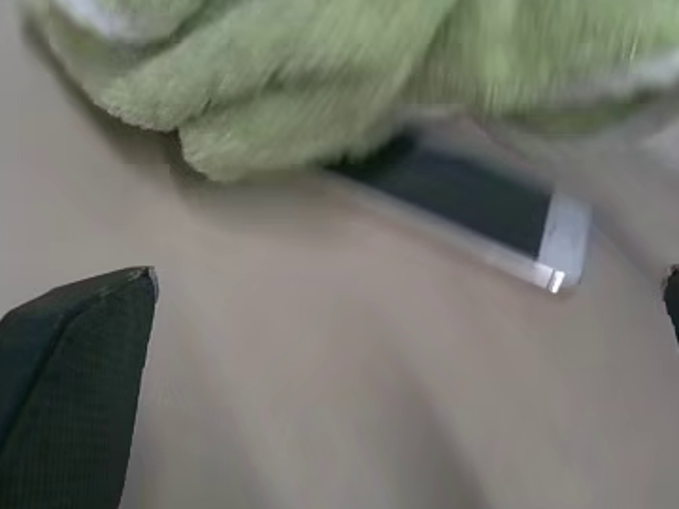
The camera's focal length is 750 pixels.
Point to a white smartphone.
column 474, row 208
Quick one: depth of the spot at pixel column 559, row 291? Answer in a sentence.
The spot at pixel column 559, row 291 sits about 9.3 inches away.
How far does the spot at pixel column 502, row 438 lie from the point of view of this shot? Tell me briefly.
Depth: 7.2 inches.
